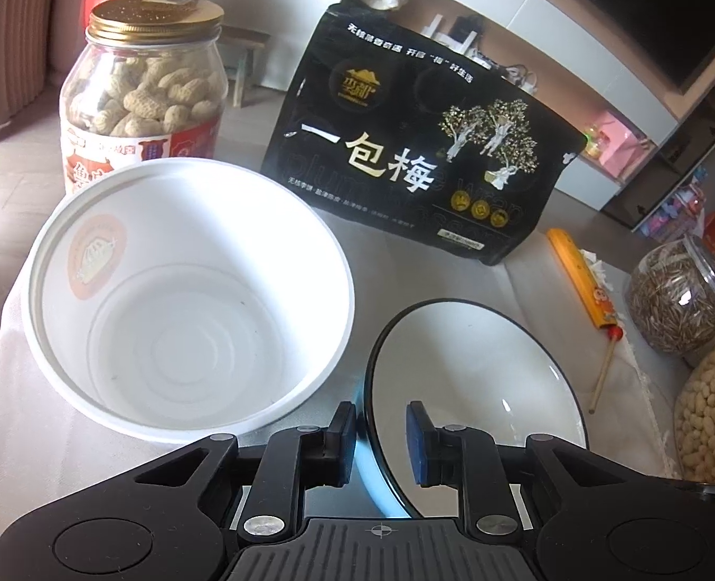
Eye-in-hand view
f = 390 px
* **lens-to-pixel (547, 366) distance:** 0.20 m
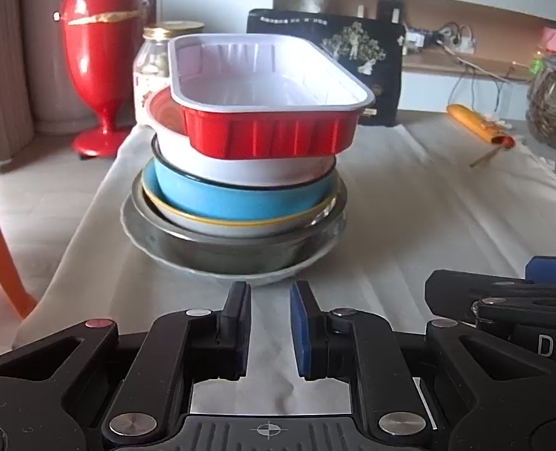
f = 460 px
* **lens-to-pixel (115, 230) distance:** 0.41 m
